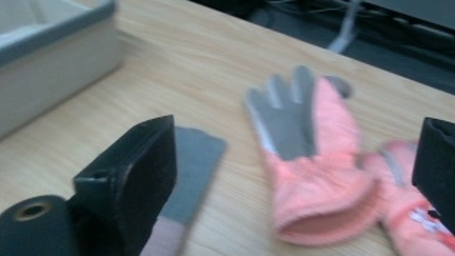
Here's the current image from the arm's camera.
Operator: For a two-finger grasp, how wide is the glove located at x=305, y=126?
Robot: About 8.7 cm, judging by the image.
